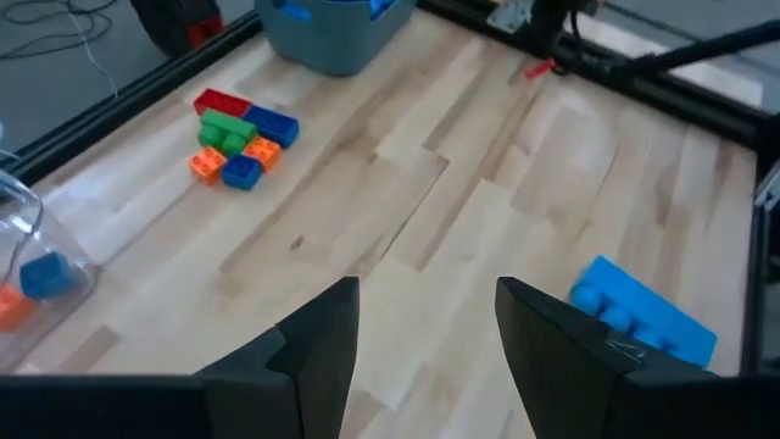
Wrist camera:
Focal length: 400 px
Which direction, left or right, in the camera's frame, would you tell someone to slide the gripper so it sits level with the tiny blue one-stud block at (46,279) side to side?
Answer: Left.
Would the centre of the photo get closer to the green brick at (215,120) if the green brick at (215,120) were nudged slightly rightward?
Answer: Yes.
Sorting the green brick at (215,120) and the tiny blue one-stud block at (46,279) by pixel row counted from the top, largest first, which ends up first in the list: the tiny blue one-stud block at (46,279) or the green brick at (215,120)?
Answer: The tiny blue one-stud block.
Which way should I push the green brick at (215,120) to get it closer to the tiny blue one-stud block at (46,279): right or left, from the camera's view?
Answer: Left.
